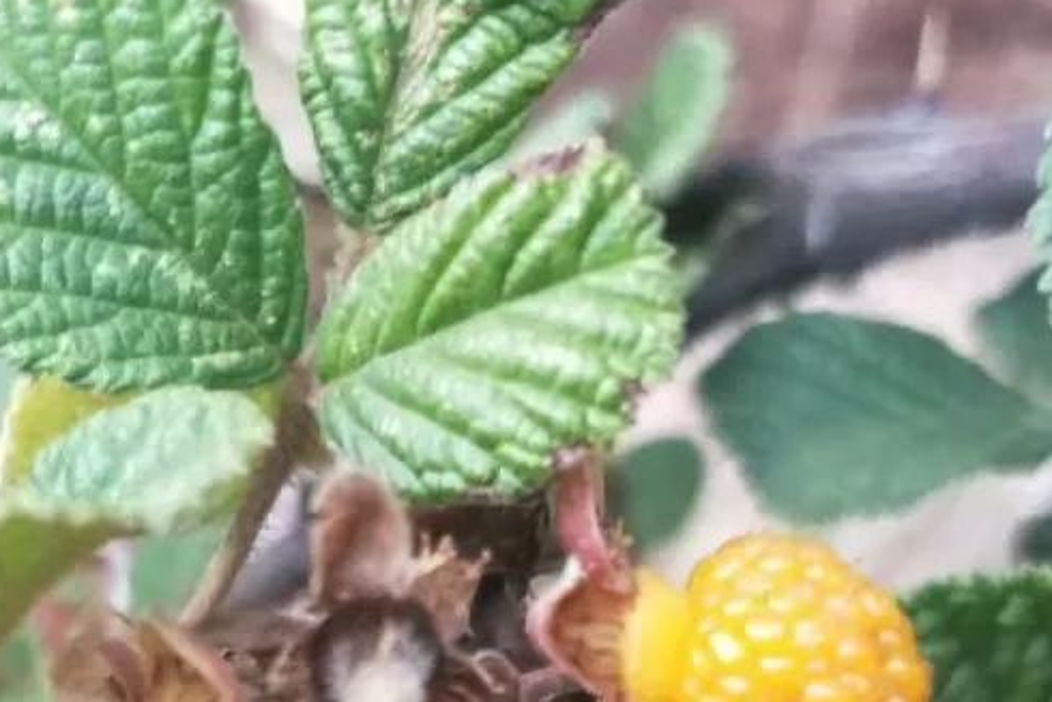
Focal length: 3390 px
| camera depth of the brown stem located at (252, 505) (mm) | 127 |
